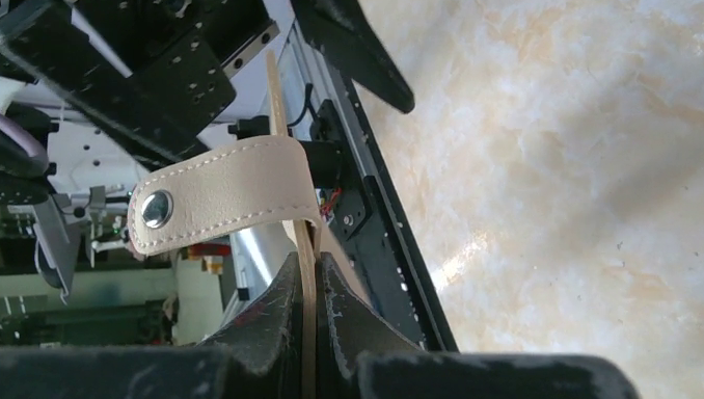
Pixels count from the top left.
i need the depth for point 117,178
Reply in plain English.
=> Point 117,178 sits about 0.473m away.
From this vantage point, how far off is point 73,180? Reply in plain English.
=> Estimated at 0.450m.
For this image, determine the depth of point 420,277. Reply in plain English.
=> It's roughly 0.463m from the lens.
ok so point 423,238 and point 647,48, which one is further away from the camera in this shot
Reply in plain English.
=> Point 423,238 lies farther out.
